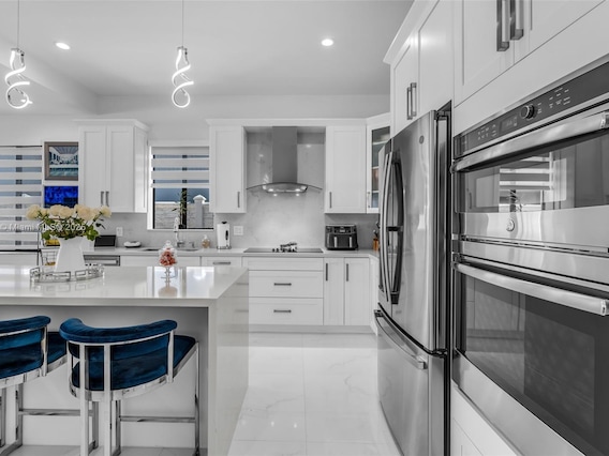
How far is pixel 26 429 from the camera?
2.07 meters

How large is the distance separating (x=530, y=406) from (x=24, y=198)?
19.2 feet

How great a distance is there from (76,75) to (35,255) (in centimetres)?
224

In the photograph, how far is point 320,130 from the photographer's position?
463cm

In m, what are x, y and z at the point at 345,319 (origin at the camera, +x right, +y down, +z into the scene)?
(0.46, 1.02, 4.17)

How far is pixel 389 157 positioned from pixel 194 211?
11.1 ft

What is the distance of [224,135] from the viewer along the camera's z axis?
4.41m

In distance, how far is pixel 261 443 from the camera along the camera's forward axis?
210cm

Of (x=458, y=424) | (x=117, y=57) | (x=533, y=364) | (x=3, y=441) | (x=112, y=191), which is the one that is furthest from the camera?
(x=112, y=191)

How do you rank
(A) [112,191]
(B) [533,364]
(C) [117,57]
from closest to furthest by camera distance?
1. (B) [533,364]
2. (C) [117,57]
3. (A) [112,191]

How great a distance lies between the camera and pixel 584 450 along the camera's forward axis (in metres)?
0.86

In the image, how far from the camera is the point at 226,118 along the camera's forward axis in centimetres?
476

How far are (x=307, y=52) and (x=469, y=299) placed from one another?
3.03 metres

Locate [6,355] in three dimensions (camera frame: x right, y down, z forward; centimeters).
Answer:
(-131, 56, 161)

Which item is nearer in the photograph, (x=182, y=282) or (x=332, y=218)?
(x=182, y=282)

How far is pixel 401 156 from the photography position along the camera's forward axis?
6.54 ft

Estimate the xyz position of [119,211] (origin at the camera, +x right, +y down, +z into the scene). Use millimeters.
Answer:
(-2238, -201, 4456)

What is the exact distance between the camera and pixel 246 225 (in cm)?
479

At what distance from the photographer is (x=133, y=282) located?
2.13 meters

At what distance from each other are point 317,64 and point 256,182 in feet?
5.24

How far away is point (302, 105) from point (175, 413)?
12.5 feet

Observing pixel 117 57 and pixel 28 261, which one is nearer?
pixel 117 57
